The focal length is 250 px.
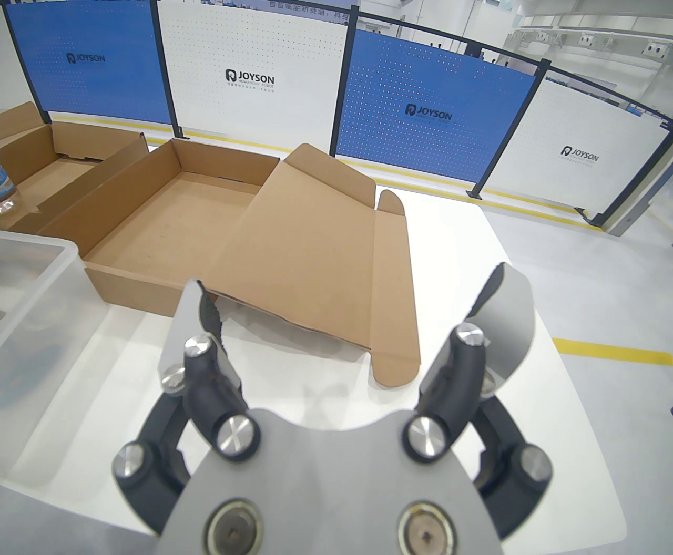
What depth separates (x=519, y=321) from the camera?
83 millimetres

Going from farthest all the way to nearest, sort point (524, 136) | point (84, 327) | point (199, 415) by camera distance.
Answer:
point (524, 136)
point (84, 327)
point (199, 415)

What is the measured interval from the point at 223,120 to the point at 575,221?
354.5cm

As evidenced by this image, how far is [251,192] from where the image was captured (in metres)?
0.487

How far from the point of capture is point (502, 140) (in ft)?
6.888

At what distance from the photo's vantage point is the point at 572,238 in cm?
215.8

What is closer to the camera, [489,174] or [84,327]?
[84,327]

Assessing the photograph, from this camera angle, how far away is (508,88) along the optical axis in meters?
1.833

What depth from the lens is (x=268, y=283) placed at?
28.2 cm

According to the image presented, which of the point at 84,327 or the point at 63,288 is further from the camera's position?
the point at 84,327

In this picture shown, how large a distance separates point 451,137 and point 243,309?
245.2 cm

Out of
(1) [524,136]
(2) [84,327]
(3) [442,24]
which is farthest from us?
(3) [442,24]

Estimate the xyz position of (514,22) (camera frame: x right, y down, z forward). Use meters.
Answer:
(1.835, -2.534, 2.340)

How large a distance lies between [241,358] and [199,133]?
9.254ft

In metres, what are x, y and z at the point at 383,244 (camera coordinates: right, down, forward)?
(0.082, -0.040, 0.436)

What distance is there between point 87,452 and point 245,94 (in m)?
2.560

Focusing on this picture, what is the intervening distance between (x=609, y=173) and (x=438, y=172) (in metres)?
1.554

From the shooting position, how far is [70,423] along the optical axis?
0.673 ft

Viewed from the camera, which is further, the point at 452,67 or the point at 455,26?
the point at 455,26

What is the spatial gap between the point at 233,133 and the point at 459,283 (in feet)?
8.552

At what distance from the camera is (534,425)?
0.272m

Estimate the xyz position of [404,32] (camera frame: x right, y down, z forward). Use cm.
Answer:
(51.1, -177.1, 178.6)

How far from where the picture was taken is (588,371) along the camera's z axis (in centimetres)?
123.3
